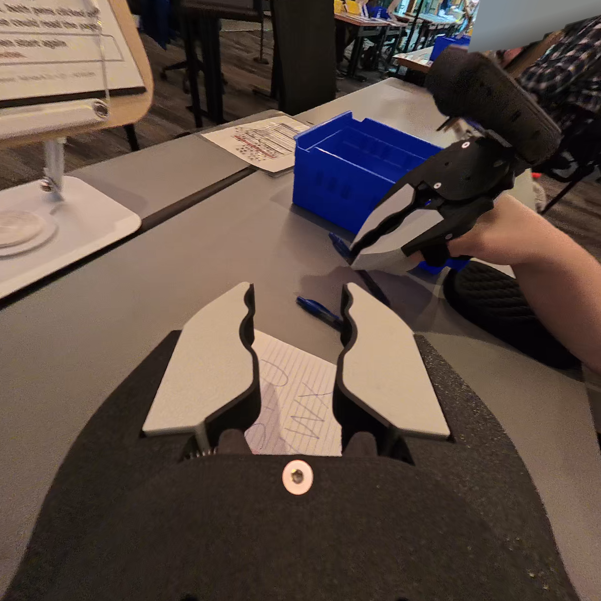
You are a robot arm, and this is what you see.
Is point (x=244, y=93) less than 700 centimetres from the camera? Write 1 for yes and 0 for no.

1

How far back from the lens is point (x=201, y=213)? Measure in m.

Looks like 0.375 metres.

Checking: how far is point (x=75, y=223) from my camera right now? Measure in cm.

I'd say 31.4 centimetres.

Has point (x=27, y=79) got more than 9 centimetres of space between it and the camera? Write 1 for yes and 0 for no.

1

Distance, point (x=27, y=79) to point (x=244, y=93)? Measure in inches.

Roughly 136.6 inches in a straight line.

